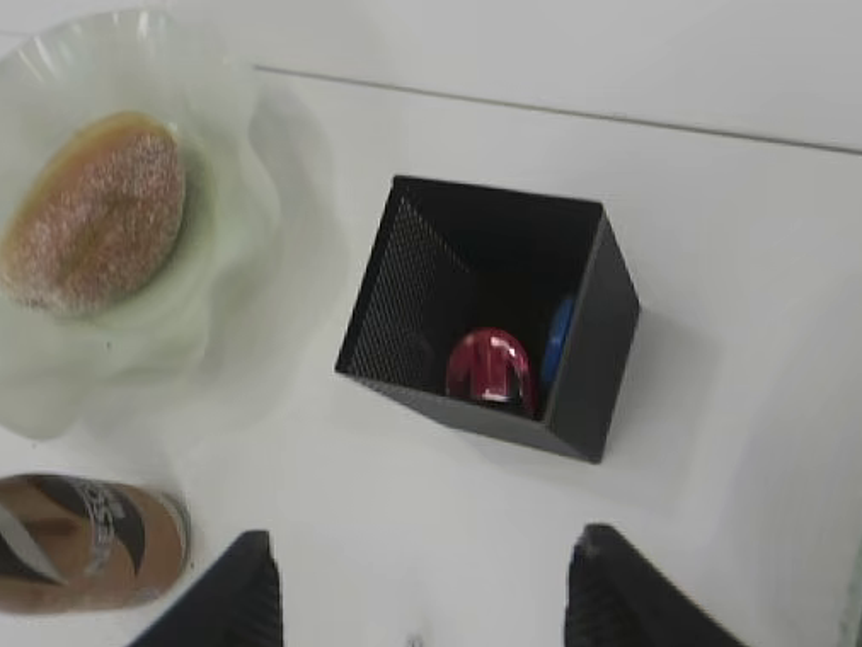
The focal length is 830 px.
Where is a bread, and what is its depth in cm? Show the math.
Location: (91, 234)
Endpoints: (46, 310), (157, 122)
Size in pixels = sqrt((157 - 46)^2 + (310 - 122)^2) = 218 px
True size ≈ 10.7 cm
Depth = focal length * true size / size in pixels = 830 * 10.7 / 218 = 40.7 cm
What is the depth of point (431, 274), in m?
0.317
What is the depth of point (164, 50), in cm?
41.5
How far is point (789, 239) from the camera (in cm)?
33.2
